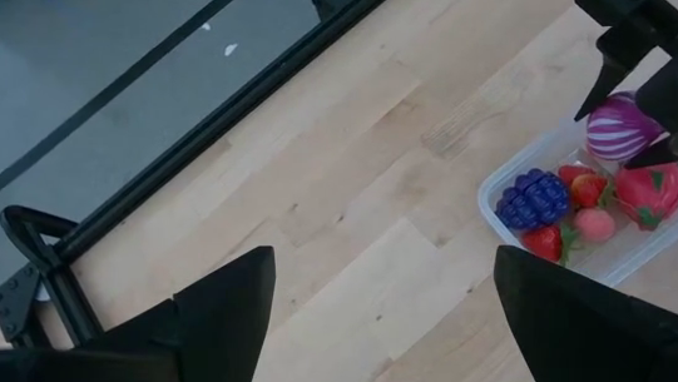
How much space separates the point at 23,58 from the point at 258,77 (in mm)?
1950

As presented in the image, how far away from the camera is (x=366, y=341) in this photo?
1.195 feet

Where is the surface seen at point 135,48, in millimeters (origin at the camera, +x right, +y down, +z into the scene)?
(-840, -591, 1703)

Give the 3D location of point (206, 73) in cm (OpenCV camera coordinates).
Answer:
(-51.2, -45.5, 158.5)

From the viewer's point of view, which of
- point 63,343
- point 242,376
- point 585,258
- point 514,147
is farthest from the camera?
point 63,343

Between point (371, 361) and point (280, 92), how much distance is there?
302 millimetres

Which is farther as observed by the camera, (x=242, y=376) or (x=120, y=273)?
(x=120, y=273)

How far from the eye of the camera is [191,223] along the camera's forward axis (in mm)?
439

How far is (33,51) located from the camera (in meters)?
1.828

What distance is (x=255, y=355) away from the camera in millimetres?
92

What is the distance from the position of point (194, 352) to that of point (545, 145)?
0.374 m

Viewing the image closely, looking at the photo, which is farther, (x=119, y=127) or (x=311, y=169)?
(x=119, y=127)

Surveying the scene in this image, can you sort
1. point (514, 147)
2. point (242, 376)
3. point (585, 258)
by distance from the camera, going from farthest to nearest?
1. point (514, 147)
2. point (585, 258)
3. point (242, 376)

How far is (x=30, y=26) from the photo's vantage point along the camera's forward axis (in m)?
1.882

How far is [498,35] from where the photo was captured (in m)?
0.434

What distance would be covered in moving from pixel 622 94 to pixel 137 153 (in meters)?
1.570

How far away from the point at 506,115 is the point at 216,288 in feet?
1.279

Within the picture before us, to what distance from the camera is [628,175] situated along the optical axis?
12.57 inches

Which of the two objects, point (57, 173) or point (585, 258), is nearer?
point (585, 258)

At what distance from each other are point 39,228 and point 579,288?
1.796 feet

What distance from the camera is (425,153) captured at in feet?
1.342

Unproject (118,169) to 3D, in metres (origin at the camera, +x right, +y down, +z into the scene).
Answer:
(-0.820, -0.079, 1.527)

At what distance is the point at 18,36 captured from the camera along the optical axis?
1.877 meters
